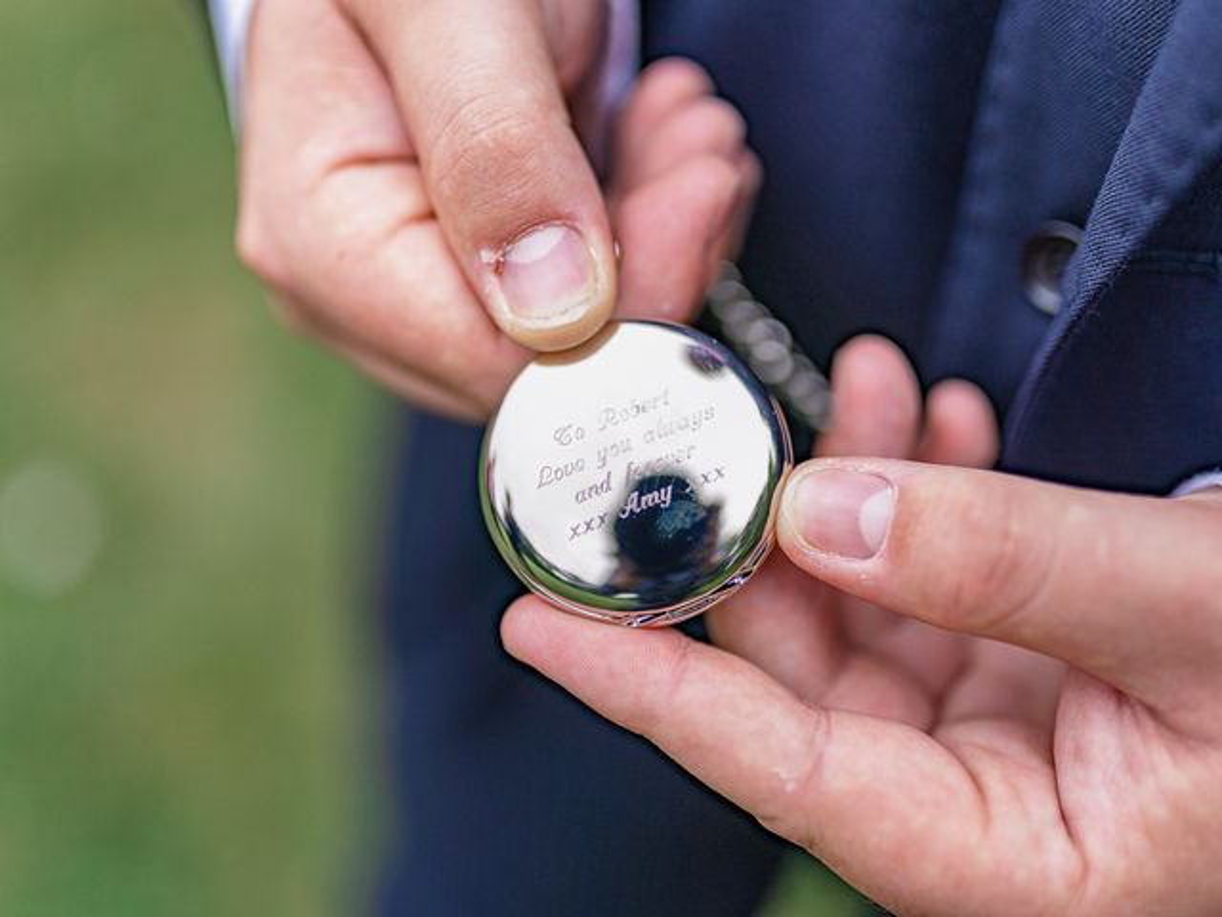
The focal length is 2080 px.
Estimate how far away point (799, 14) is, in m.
0.38
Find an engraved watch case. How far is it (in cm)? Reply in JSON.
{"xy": [636, 474], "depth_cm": 35.3}
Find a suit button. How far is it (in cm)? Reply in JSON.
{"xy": [1049, 264], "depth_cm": 36.6}
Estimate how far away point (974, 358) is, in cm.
38.9
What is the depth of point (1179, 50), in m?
0.31
